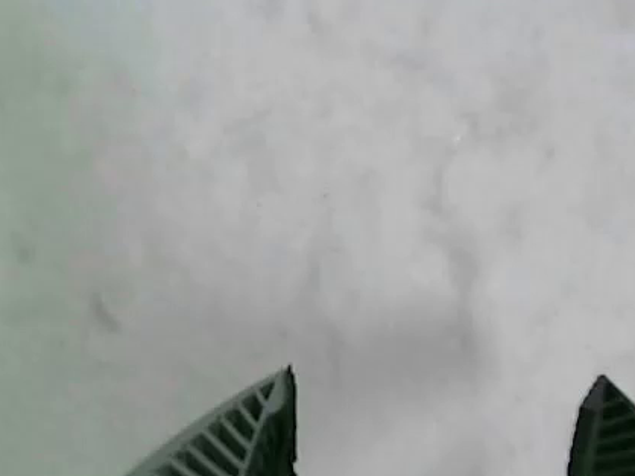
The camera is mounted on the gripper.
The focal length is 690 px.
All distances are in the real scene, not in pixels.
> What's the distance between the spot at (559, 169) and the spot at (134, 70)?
Best guess: 9.0 cm.
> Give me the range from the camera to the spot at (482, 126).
About 13.7 cm.
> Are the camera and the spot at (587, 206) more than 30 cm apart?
no
